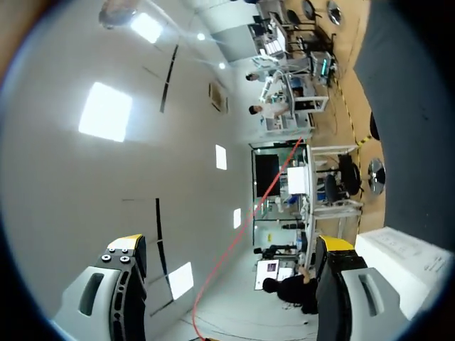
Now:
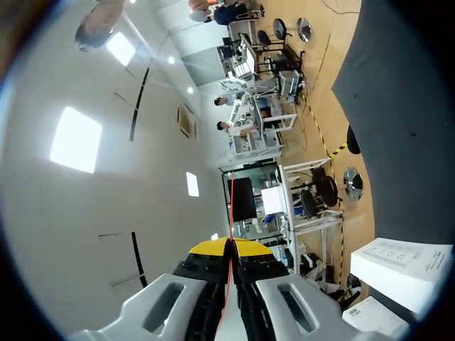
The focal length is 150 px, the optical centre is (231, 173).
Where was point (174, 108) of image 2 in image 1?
[205, 82]
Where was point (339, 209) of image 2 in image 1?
[360, 200]
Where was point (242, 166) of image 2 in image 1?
[272, 144]
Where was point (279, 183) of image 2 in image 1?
[305, 164]
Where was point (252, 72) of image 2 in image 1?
[283, 51]
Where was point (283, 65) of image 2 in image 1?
[314, 45]
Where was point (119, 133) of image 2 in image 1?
[149, 106]
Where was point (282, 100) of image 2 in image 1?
[314, 81]
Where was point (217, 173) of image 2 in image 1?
[247, 149]
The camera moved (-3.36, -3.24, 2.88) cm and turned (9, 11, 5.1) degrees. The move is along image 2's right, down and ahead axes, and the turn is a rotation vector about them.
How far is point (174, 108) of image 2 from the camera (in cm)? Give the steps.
Match in image 1: (205, 82)
Lens distortion: too large to triangulate
Depth by eye ≈ 332.2 cm
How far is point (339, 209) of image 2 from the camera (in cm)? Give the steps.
Match in image 1: (360, 200)
Lens distortion: too large to triangulate
Depth by eye ≈ 158.7 cm
